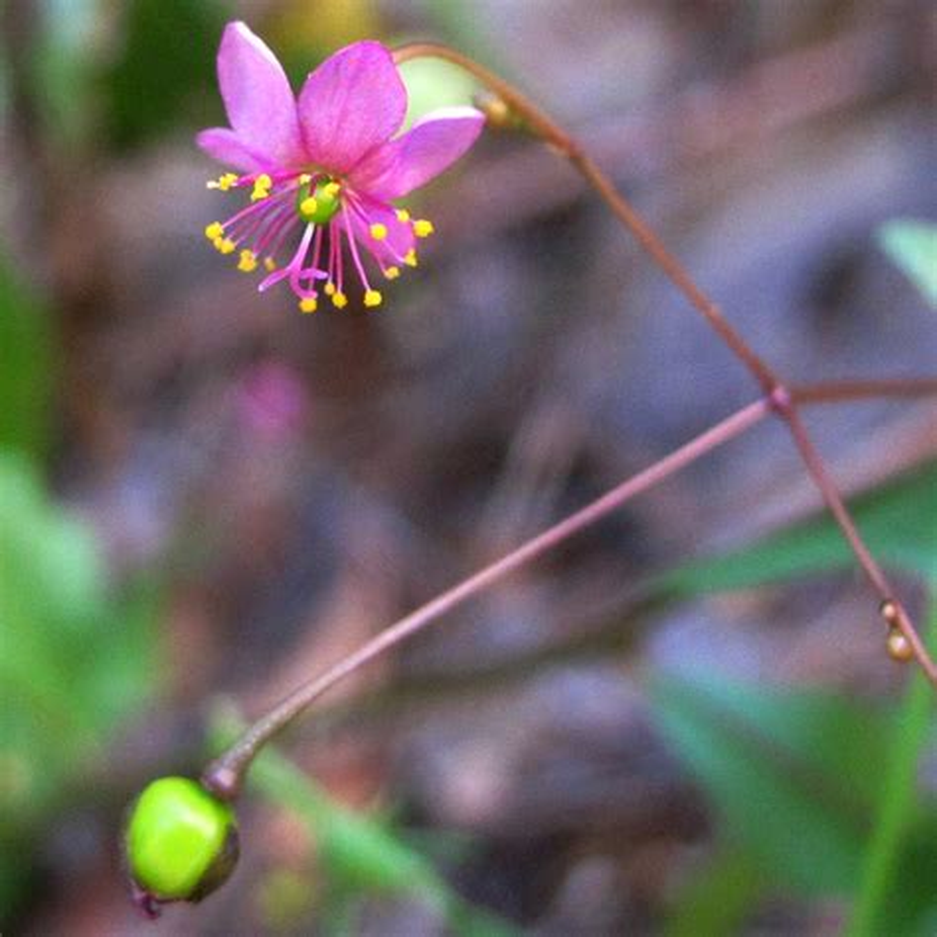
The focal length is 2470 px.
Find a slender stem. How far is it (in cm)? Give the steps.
Position in the image: (459, 594)
Endpoints: (202, 775), (767, 400)
Size in the image = √((767 − 202)² + (775 − 400)²) = 678 px
Real size ≈ 2.2 cm
Depth = focal length × real size ÷ size in the image = 2470 × 2.2 ÷ 678 = 8.0 cm
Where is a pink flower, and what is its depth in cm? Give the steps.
Position in the image: (325, 167)
Endpoints: (240, 22), (374, 305)
Size in the image = √((374 − 240)² + (305 − 22)²) = 313 px
Real size ≈ 1.1 cm
Depth = focal length × real size ÷ size in the image = 2470 × 1.1 ÷ 313 = 8.7 cm
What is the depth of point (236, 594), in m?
0.14
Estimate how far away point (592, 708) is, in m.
0.13
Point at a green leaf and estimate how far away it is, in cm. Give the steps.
Position in the image: (779, 773)
Endpoints: (659, 677), (860, 851)
Size in the image = √((860 − 659)² + (851 − 677)²) = 266 px
Real size ≈ 1.1 cm
Depth = focal length × real size ÷ size in the image = 2470 × 1.1 ÷ 266 = 10.2 cm
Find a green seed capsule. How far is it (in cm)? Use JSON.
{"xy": [178, 843], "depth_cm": 7.6}
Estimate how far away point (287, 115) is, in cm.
8.3
